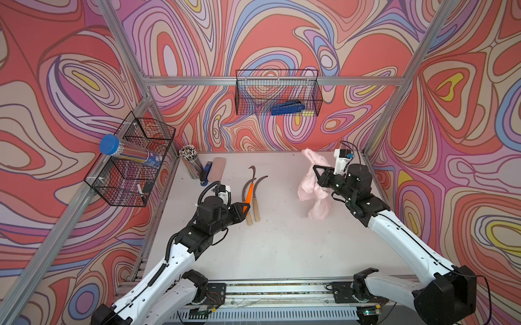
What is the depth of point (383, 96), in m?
0.986
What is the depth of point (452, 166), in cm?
69.5
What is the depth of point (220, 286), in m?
0.762
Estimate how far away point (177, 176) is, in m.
1.116
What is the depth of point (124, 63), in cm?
81.6
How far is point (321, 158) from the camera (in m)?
0.756
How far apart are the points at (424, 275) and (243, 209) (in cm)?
53.5
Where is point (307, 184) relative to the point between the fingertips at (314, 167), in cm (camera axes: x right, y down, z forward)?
-3.1, 6.4, -3.0
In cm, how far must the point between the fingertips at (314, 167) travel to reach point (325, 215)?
20.2
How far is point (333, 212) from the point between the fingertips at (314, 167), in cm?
21.8
